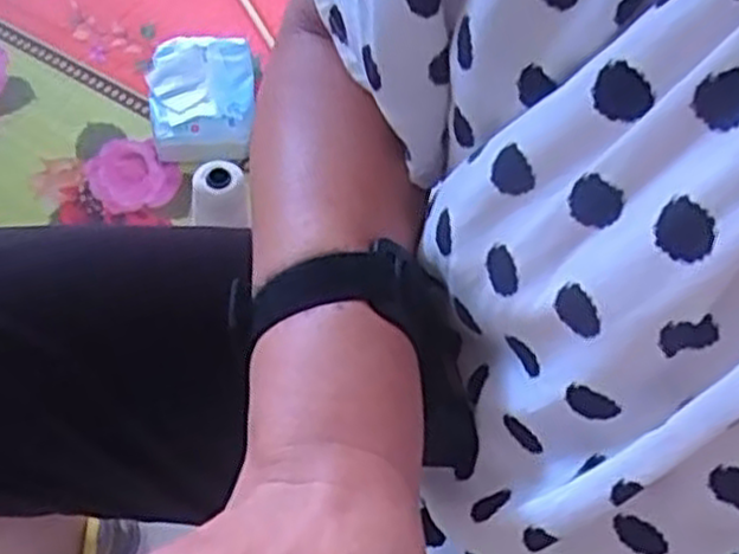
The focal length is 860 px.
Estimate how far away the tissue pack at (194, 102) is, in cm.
93.3
